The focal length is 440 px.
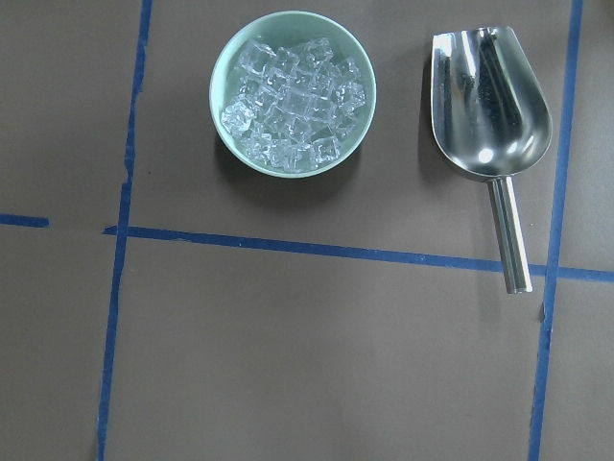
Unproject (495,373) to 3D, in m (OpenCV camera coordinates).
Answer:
(0.172, 0.132, 0.408)

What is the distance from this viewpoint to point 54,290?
0.423 m

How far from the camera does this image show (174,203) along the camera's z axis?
1.377 feet

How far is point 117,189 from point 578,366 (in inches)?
18.09

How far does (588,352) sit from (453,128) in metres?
0.240

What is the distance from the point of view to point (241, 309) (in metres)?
0.416

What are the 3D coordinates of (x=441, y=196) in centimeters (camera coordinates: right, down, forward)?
(12.4, -3.0, 41.2)

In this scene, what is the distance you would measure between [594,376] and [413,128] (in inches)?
11.06

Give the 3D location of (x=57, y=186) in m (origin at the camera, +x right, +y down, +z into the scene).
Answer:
(-0.240, -0.040, 0.423)

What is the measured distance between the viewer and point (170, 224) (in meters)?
0.420

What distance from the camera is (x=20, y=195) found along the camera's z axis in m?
0.425

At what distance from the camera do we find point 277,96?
38.3cm

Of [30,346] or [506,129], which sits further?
[30,346]

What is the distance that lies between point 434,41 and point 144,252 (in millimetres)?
328

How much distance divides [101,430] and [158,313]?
0.408ft

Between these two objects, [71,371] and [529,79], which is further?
[71,371]

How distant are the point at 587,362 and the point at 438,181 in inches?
8.41

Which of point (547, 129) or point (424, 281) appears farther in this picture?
point (424, 281)

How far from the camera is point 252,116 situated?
1.250 ft

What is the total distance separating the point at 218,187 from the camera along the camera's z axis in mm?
419

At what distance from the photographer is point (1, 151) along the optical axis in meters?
0.426
